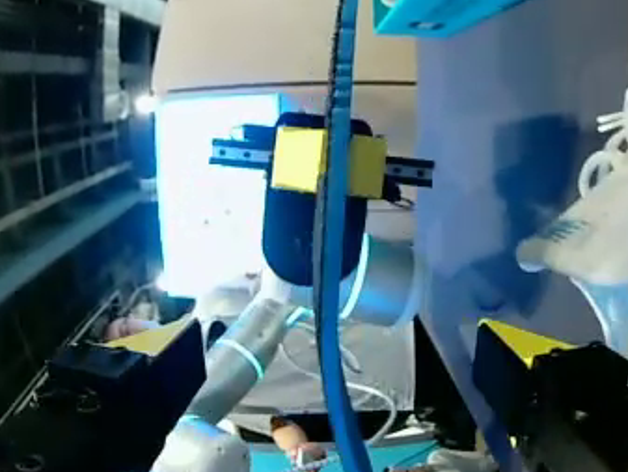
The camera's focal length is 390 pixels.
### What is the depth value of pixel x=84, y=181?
5.814 m

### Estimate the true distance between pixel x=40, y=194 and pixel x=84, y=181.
0.968 m

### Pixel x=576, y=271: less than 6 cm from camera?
No

